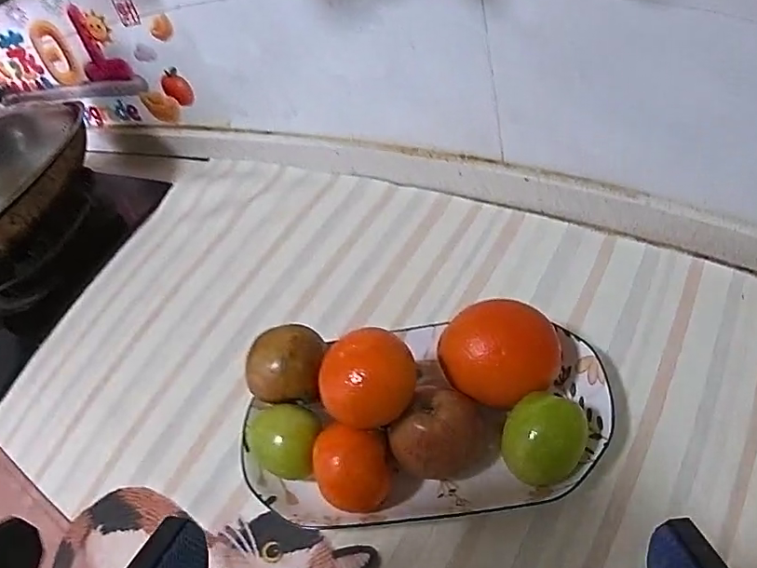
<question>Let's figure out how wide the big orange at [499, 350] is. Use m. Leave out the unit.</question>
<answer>0.080</answer>
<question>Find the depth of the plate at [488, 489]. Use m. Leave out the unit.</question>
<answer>0.389</answer>
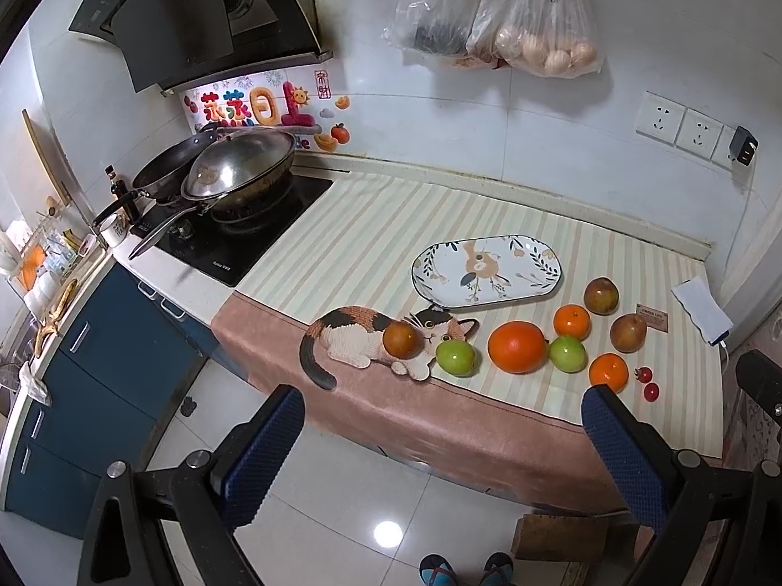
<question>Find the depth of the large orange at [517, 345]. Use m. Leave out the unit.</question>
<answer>0.473</answer>
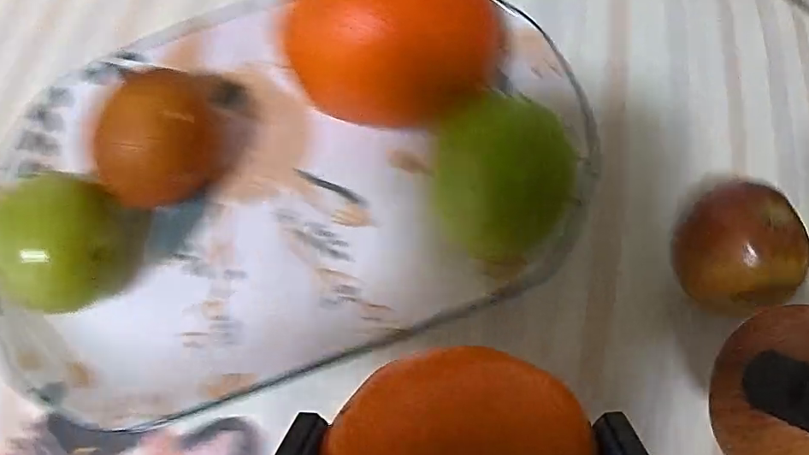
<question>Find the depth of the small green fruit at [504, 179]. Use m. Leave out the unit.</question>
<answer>0.171</answer>
